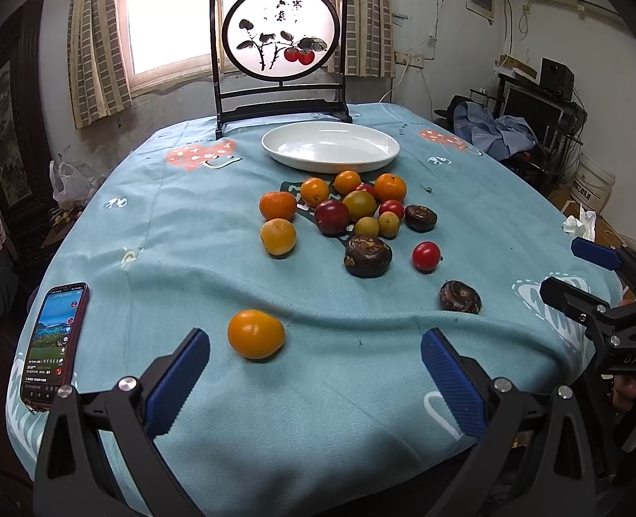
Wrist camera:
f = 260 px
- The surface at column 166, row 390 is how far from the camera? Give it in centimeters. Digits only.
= 6.7
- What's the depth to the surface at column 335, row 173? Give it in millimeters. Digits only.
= 374
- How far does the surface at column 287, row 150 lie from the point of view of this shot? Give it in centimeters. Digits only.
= 46.3
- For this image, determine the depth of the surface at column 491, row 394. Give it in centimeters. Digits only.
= 6.0
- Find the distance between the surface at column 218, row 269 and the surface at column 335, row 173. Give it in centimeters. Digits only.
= 22.6
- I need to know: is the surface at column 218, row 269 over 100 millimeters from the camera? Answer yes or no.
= yes
